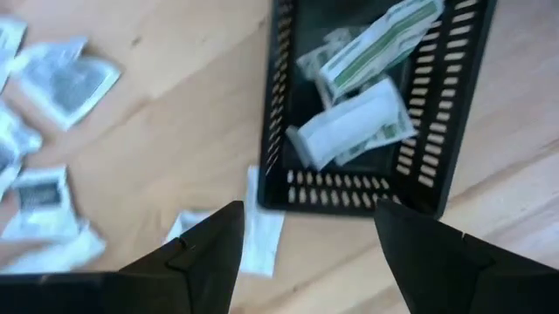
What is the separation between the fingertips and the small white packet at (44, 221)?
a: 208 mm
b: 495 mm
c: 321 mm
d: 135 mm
a
